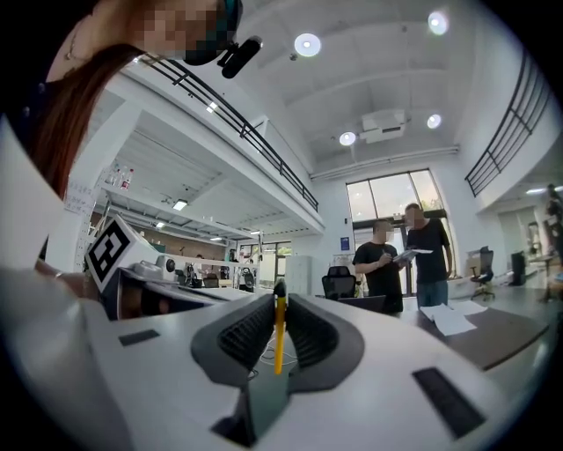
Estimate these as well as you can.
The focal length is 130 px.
Please determine how far apart point (337,294) and point (294,151) are. Use feet. No need to be exact. -> Approximately 14ft
For the log: distance between point (382,198) and point (227,109)? Use feet. No need to be exact. -> Approximately 17ft
Give the range difference of point (332,173) relative to point (337,294). Use feet. No need to be exact. -> Approximately 10ft
What depth would a depth sensor at the camera report for point (367,148)? Use feet. No need to be exact. -> Approximately 13ft
Of point (294,151) and point (227,109), which has the smaller depth? -> Point (227,109)
Please compute the straight-line distance between point (326,217) and point (332,173). Use feet. No need to be exact. -> Approximately 6ft
Quick one: depth of point (382,198)? Use feet. No need to be exact. -> Approximately 13ft
Has point (326,217) got more than 7ft of space between it and the camera? (Y/N) -> Y
